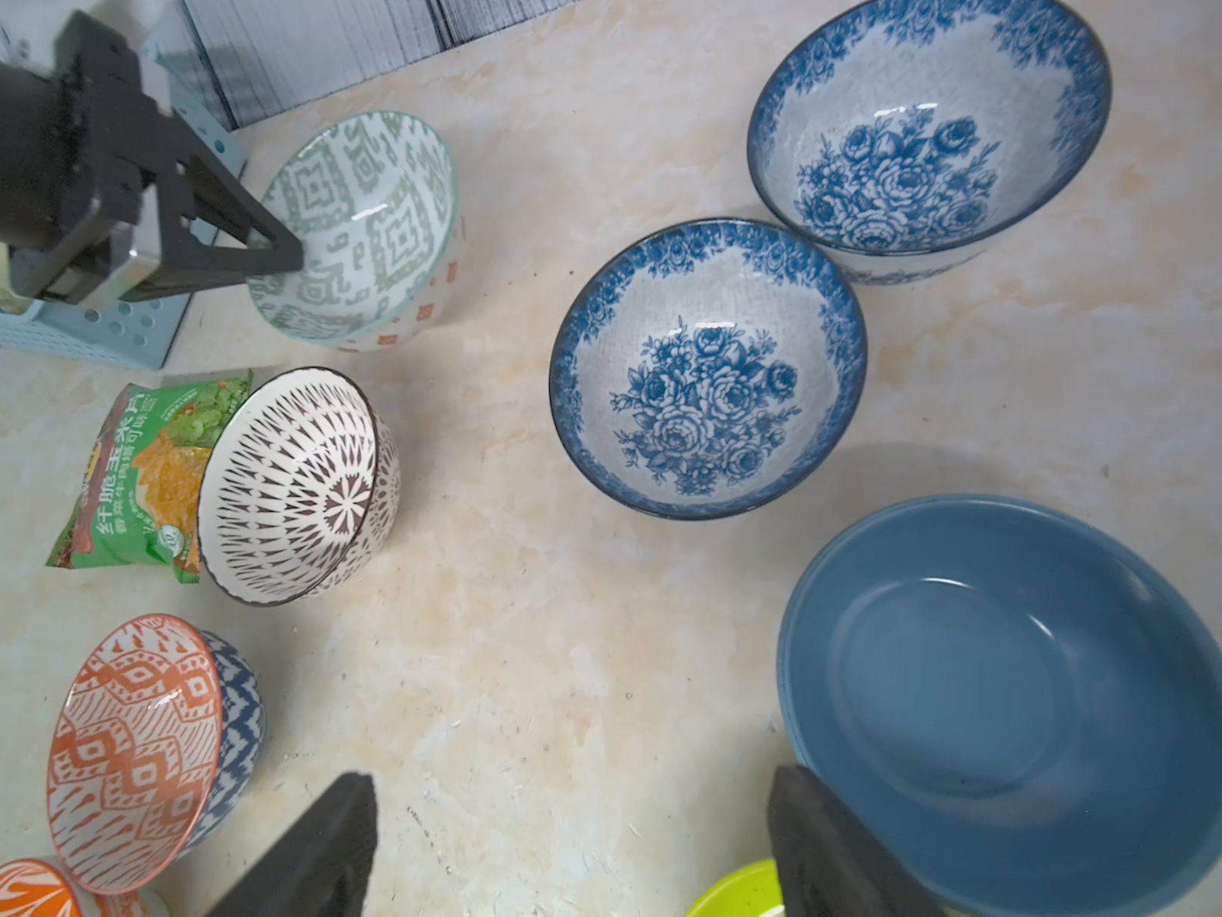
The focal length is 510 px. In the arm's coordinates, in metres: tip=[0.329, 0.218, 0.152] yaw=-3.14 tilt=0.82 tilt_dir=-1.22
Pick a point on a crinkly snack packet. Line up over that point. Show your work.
Crinkly snack packet: at (143, 477)
Where the gripper would land: (677, 701)
Offset right in the picture ≈ -0.300 m
Offset up in the picture ≈ 0.107 m
Picture right, in the arm's axes = (cos(yaw), sin(yaw)) = (cos(-3.14), sin(-3.14)) = (-1.000, -0.002)
Picture up, in the arm's axes = (-sin(yaw), cos(yaw)) = (0.002, -1.000)
Move = offset right · picture right + offset up · picture up = -0.300 · (-1.000, -0.002) + 0.107 · (0.002, -1.000) = (0.300, -0.106) m
New position = tip + move = (0.329, 0.218) + (0.300, -0.106) = (0.629, 0.112) m
Length of the move = √(0.300² + (-0.106)²) = 0.318 m
Lined up before the move (within 0.02 m)? 0.318 ≥ 0.02, so no
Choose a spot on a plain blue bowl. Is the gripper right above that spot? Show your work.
Plain blue bowl: at (1013, 698)
Where the gripper would land: (677, 701)
Offset right in the picture ≈ 0.118 m
Offset up in the picture ≈ 0.006 m
Picture right, in the arm's axes = (cos(yaw), sin(yaw)) = (cos(-3.14), sin(-3.14)) = (-1.000, -0.002)
Picture up, in the arm's axes = (-sin(yaw), cos(yaw)) = (0.002, -1.000)
Move = offset right · picture right + offset up · picture up = 0.118 · (-1.000, -0.002) + 0.006 · (0.002, -1.000) = (-0.118, -0.006) m
New position = tip + move = (0.329, 0.218) + (-0.118, -0.006) = (0.211, 0.212) m
Length of the move = √((-0.118)² + (-0.006)²) = 0.118 m
Lined up (within 0.02 m)? 0.118 ≥ 0.02, so no
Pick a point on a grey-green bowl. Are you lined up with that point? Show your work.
Grey-green bowl: at (358, 225)
Where the gripper would land: (677, 701)
Offset right in the picture ≈ -0.156 m
Offset up in the picture ≈ 0.228 m
Picture right, in the arm's axes = (cos(yaw), sin(yaw)) = (cos(-3.14), sin(-3.14)) = (-1.000, -0.002)
Picture up, in the arm's axes = (-sin(yaw), cos(yaw)) = (0.002, -1.000)
Move = offset right · picture right + offset up · picture up = -0.156 · (-1.000, -0.002) + 0.228 · (0.002, -1.000) = (0.156, -0.228) m
New position = tip + move = (0.329, 0.218) + (0.156, -0.228) = (0.485, -0.010) m
Length of the move = √(0.156² + (-0.228)²) = 0.276 m
Lined up (within 0.02 m)? 0.276 ≥ 0.02, so no
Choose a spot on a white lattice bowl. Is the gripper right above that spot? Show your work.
White lattice bowl: at (298, 484)
Where the gripper would land: (677, 701)
Offset right in the picture ≈ -0.190 m
Offset up in the picture ≈ 0.095 m
Picture right, in the arm's axes = (cos(yaw), sin(yaw)) = (cos(-3.14), sin(-3.14)) = (-1.000, -0.002)
Picture up, in the arm's axes = (-sin(yaw), cos(yaw)) = (0.002, -1.000)
Move = offset right · picture right + offset up · picture up = -0.190 · (-1.000, -0.002) + 0.095 · (0.002, -1.000) = (0.190, -0.095) m
New position = tip + move = (0.329, 0.218) + (0.190, -0.095) = (0.519, 0.123) m
Length of the move = √(0.190² + (-0.095)²) = 0.212 m
Lined up (within 0.02 m)? 0.212 ≥ 0.02, so no
